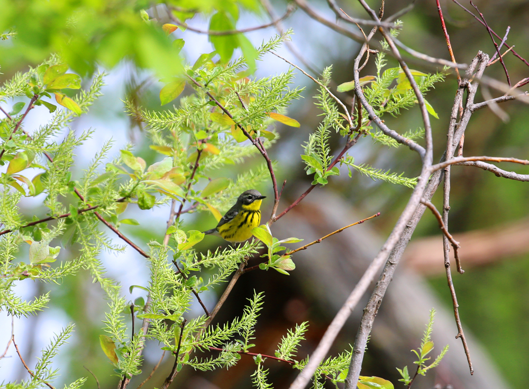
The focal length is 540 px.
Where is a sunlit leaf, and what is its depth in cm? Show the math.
Position in the image: (66, 82)
Opposite edges: (47, 84), (80, 80)
Apparent size = sqrt((80 - 47)^2 + (84 - 80)^2) = 33 px
Real size ≈ 3.9 cm
Depth = focal length * real size / apparent size = 540 * 3.9 / 33 = 63.8 cm
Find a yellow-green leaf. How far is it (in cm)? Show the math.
Position in the image: (352, 83)
Opposite edges: (336, 89), (375, 77)
Apparent size = sqrt((375 - 336)^2 + (89 - 77)^2) = 41 px
Real size ≈ 5.4 cm
Depth = focal length * real size / apparent size = 540 * 5.4 / 41 = 71.1 cm
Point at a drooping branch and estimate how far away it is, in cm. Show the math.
Position in the image: (234, 32)
Opposite edges: (176, 24), (295, 9)
Apparent size = sqrt((295 - 176)^2 + (24 - 9)^2) = 120 px
Real size ≈ 12.6 cm
Depth = focal length * real size / apparent size = 540 * 12.6 / 120 = 56.7 cm
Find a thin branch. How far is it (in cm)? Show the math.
Position in the image: (253, 142)
Opposite edges: (189, 76), (279, 201)
Apparent size = sqrt((279 - 189)^2 + (201 - 76)^2) = 154 px
Real size ≈ 20.6 cm
Depth = focal length * real size / apparent size = 540 * 20.6 / 154 = 72.2 cm
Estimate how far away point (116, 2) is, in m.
0.503
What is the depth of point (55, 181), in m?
0.661
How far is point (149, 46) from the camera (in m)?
0.489
